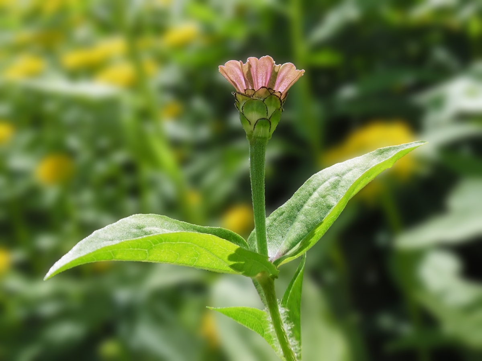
Estimate depth: the green leaf at (x=166, y=247). Give it in millimetres. 247 millimeters.
Where along the depth axis is the opposite leaf pair at (x=229, y=245), counting from the camera? Give it in millimetres. 250 millimeters.
How far is it from the hairy stem at (x=258, y=190) over to the flower head at (x=260, y=91)? Give it in millimetres. 32 millimeters.
